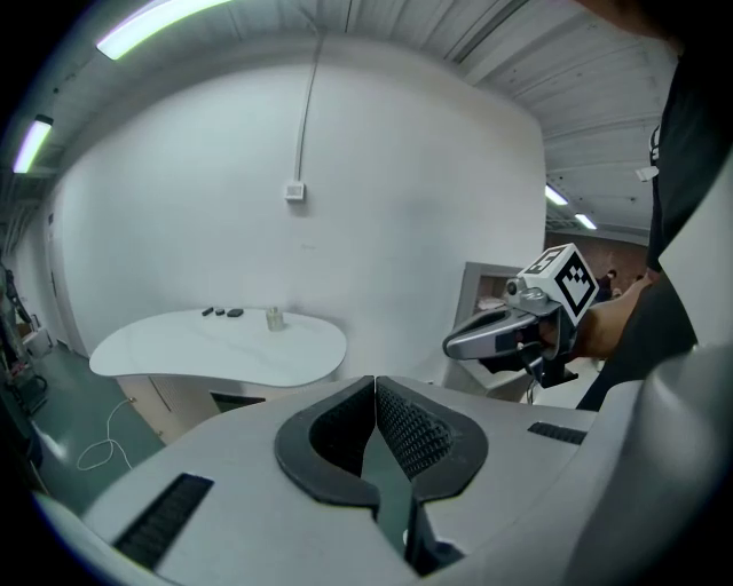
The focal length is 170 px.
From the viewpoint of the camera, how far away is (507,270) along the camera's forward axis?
100.9cm

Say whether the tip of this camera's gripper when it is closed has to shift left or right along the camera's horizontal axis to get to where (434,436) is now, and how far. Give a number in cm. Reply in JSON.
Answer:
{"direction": "right", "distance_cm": 1.7}

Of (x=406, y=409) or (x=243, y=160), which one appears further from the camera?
(x=243, y=160)

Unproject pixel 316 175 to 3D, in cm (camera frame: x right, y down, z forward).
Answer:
(-25.8, -57.4, 73.3)

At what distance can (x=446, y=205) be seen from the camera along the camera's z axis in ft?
2.96

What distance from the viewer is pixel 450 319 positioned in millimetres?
1140

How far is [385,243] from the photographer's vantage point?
0.90 m

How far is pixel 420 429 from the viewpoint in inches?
2.42

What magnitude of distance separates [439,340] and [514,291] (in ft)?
3.55

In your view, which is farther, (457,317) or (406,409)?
(457,317)

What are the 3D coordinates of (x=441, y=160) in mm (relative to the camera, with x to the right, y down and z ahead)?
(418, -768, 819)

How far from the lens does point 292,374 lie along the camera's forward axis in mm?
437

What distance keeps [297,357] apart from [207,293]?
0.75 m

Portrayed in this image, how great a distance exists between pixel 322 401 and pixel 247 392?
139.6 centimetres

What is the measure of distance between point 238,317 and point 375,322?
0.73 metres

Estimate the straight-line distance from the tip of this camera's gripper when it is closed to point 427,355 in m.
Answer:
1.22

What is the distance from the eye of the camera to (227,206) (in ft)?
2.22

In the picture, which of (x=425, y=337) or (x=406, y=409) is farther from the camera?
(x=425, y=337)

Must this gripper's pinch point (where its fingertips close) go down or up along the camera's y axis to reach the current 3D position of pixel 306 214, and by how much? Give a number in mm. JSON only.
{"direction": "up", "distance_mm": 438}

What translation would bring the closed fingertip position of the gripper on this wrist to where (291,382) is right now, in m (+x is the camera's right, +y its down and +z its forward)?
(-0.215, 0.188, 0.298)

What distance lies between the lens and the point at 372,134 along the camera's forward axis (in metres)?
0.71

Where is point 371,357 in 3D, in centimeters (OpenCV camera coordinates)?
(1.5, 42.4, 108.3)

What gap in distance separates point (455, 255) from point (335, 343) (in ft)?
2.89

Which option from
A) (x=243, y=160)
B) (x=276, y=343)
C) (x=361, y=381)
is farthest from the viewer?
(x=243, y=160)

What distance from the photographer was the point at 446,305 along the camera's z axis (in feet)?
3.59

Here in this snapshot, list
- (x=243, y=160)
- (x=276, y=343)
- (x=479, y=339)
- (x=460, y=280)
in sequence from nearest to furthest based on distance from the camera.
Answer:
(x=479, y=339)
(x=276, y=343)
(x=243, y=160)
(x=460, y=280)

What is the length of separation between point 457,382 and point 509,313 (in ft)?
3.97
